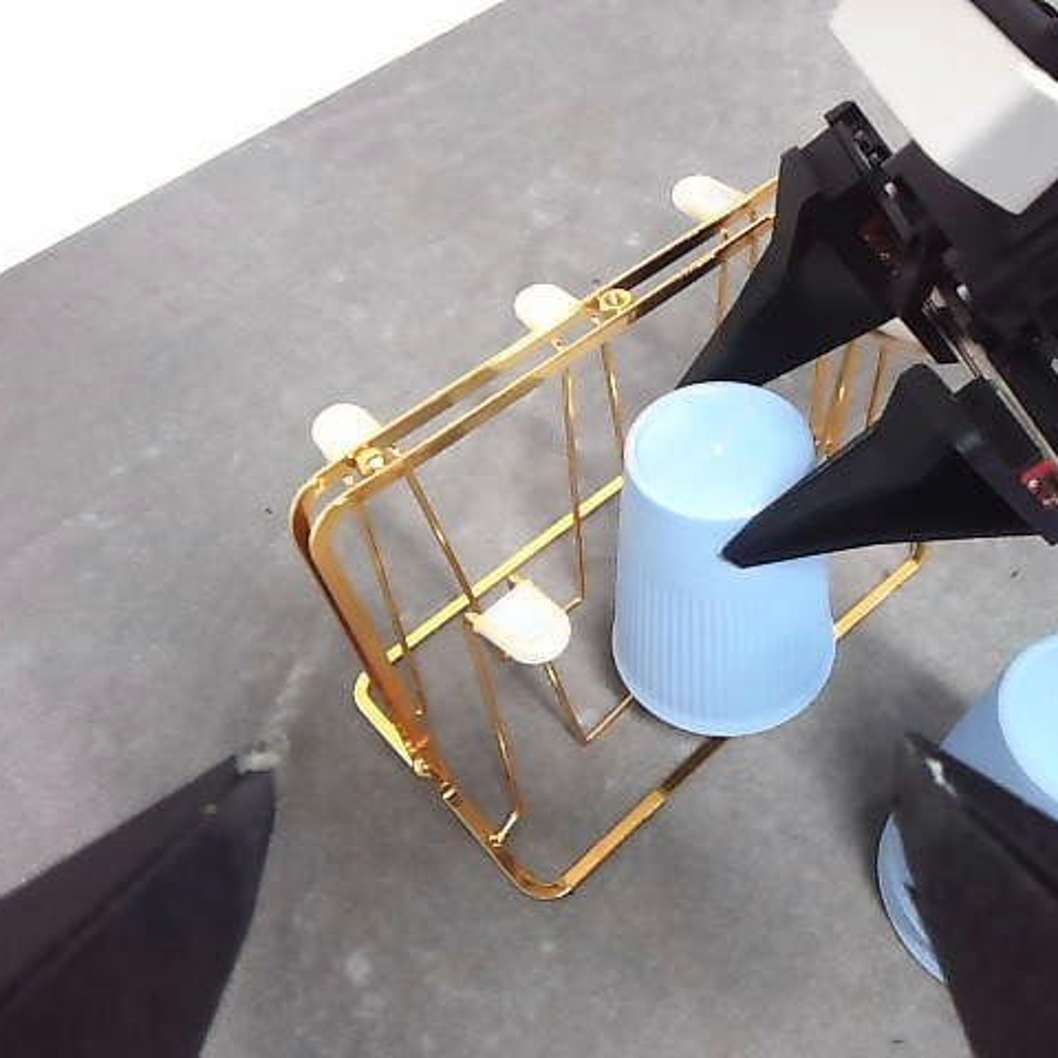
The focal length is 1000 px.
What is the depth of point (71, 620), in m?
0.462
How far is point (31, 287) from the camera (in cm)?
60.9
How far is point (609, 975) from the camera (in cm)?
35.2
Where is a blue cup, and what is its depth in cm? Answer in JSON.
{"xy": [717, 594], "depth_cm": 29.8}
